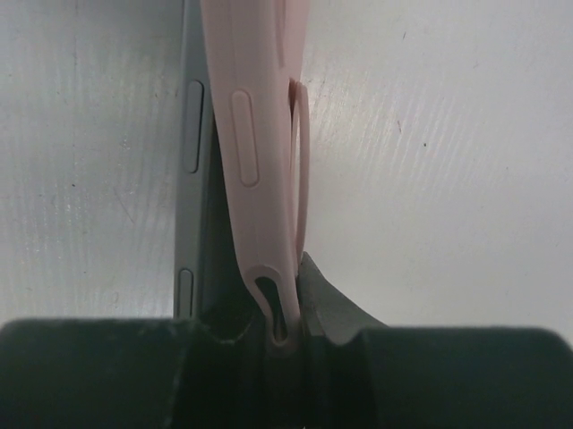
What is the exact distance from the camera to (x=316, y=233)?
152 millimetres

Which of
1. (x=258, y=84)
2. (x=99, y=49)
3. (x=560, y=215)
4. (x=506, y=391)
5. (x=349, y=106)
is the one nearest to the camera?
(x=506, y=391)

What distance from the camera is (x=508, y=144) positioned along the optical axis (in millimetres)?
155

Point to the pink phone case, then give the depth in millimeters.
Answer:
[260,134], 58 millimeters

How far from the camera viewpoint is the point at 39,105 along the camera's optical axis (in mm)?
109

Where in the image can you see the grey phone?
(192, 179)

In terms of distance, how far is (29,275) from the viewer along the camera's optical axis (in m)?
0.131

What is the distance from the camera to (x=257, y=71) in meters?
0.055

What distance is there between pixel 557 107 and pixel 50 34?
0.644ft

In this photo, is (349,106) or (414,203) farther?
(414,203)

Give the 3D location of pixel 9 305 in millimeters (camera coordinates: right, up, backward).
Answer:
(-107, -33, -134)

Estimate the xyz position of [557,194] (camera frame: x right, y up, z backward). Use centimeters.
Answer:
(13.6, 1.3, -17.4)

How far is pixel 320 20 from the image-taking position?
118mm

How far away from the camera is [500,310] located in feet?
0.658

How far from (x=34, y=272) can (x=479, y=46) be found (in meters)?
0.191

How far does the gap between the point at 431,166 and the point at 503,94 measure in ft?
0.134

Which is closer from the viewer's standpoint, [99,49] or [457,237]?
[99,49]

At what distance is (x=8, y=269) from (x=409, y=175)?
0.162 metres

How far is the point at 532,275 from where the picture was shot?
0.638 feet
